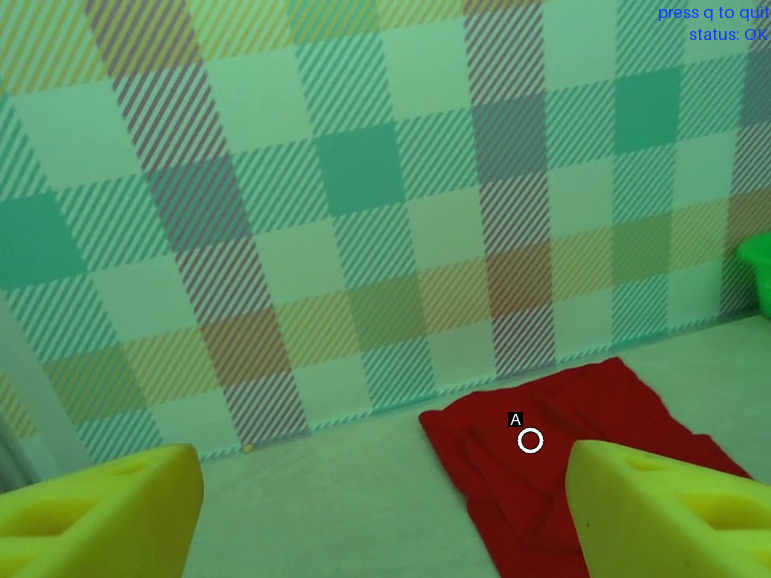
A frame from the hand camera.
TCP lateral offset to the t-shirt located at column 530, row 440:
Right: 6.2 in
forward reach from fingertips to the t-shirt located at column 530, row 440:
11.9 in
